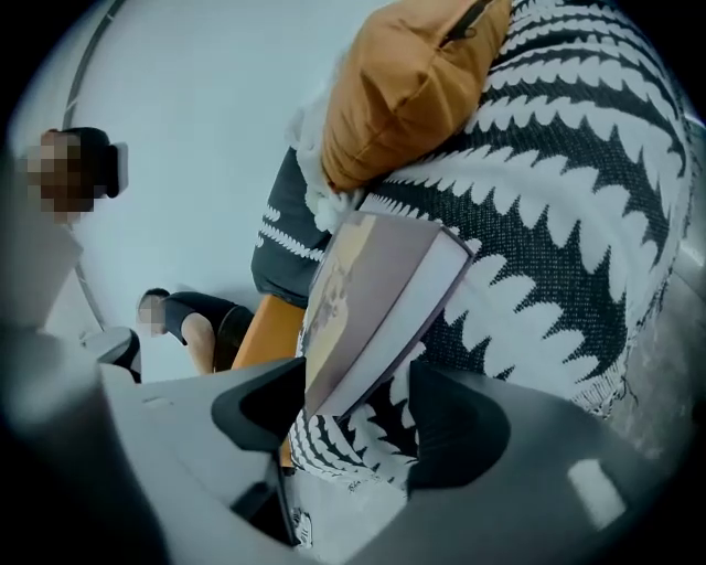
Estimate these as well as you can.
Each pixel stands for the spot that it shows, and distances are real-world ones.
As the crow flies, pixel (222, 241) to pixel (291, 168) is 0.43 m.
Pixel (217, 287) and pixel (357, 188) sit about 0.82 m from each other.
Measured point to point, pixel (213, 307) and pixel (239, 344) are 0.19 m apart.
